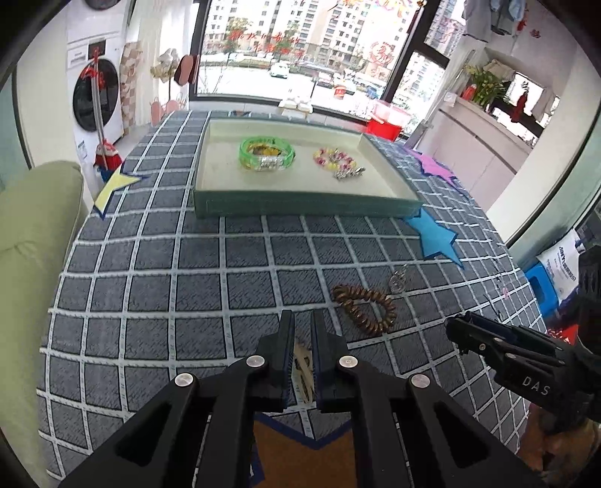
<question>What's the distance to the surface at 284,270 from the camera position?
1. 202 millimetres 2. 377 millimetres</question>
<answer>1. 202 millimetres</answer>
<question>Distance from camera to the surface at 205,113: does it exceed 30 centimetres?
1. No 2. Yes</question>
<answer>2. Yes</answer>
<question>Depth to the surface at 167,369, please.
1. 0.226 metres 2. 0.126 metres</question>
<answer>2. 0.126 metres</answer>
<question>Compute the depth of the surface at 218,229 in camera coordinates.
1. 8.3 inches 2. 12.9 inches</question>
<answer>1. 8.3 inches</answer>
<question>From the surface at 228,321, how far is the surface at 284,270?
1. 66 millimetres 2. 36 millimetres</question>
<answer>1. 66 millimetres</answer>
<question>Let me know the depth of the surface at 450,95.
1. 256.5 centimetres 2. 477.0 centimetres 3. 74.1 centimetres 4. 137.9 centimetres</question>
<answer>4. 137.9 centimetres</answer>
